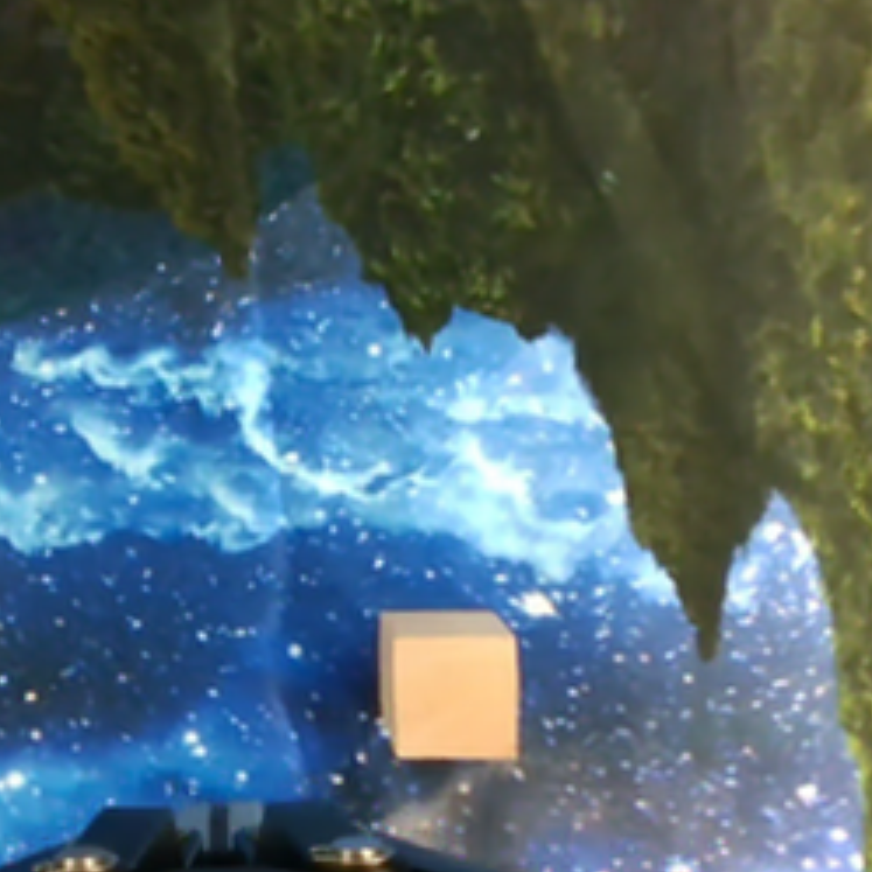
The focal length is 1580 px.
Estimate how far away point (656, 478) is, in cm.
40.0
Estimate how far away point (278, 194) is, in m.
0.392
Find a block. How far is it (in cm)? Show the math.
Pixel: (446, 649)
Edge pixels: (450, 614), (450, 758)
Span in pixels = 758 − 614 = 144 px
True span ≈ 3.4 cm
Depth = focal length × true span ÷ span in pixels = 1580 × 3.4 ÷ 144 = 37.3 cm
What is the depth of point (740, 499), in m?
0.401
